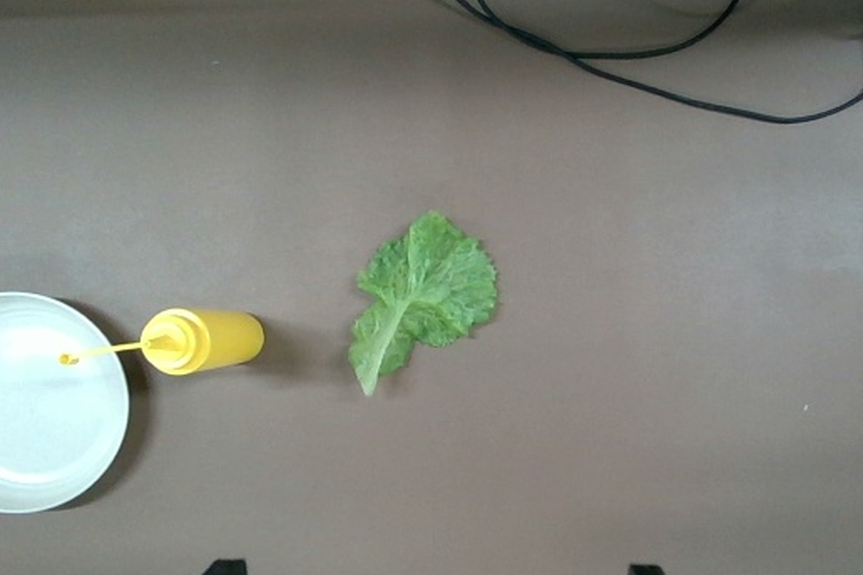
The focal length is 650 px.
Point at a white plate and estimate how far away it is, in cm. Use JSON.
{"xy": [24, 403], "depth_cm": 59.0}
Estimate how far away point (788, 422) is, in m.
0.619
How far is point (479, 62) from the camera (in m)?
0.604
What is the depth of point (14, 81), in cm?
59.0
